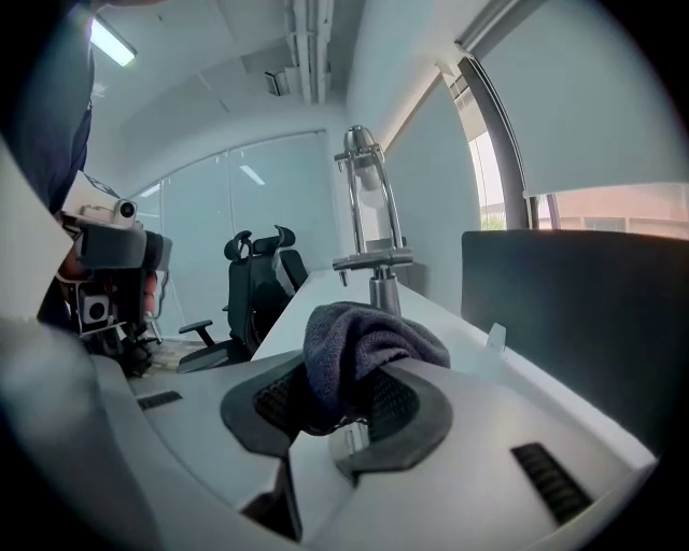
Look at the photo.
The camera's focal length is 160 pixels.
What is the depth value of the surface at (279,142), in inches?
58.1 in

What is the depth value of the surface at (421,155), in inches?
27.2 in

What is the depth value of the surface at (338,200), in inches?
65.6 in

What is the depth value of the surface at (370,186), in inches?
9.0 in

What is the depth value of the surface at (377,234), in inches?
68.4 in

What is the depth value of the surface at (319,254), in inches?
68.5 in

